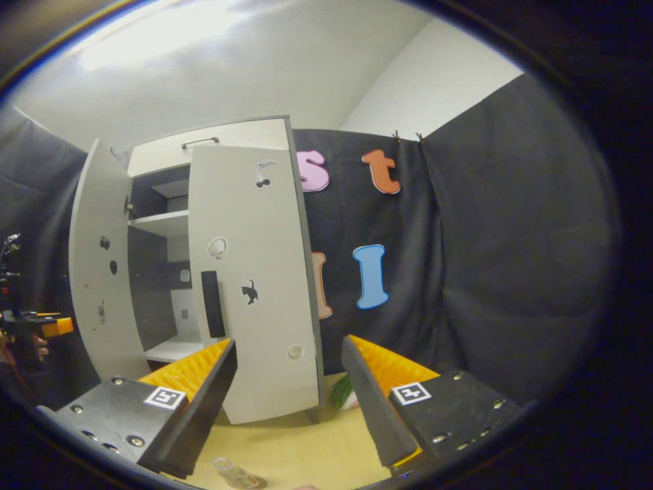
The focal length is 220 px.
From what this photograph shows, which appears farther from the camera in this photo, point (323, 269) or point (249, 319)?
point (323, 269)

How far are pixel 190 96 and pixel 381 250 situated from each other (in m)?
2.379

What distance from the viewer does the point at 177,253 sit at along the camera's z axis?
69.0 cm

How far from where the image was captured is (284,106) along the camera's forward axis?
2.058 m

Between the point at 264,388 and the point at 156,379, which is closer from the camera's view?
the point at 156,379

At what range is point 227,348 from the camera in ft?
0.397

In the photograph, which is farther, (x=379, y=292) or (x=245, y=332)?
(x=379, y=292)

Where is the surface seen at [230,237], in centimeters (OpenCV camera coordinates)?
(-19.2, -1.9, 40.6)

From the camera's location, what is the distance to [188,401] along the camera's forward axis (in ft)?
0.182

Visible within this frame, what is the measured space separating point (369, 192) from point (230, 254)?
80.0cm

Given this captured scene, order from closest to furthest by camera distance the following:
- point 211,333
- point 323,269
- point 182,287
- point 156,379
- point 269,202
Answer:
point 156,379, point 211,333, point 269,202, point 182,287, point 323,269

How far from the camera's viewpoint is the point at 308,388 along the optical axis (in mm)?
455

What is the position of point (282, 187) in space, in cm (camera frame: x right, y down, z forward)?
(-10.2, -15.8, 50.0)

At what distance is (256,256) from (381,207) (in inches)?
30.07

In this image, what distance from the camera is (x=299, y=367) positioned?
45.5 centimetres

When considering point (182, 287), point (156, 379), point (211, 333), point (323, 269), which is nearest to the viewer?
point (156, 379)

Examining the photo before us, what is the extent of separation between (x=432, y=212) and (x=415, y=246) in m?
0.258

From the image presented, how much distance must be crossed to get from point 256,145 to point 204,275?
17.11 inches

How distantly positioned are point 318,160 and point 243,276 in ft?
2.564

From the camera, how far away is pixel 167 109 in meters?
1.411

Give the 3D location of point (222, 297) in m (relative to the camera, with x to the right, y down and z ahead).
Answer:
(-0.203, 0.120, 0.385)

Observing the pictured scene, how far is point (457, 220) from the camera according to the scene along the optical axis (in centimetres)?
100.1

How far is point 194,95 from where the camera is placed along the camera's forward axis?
1.402 metres
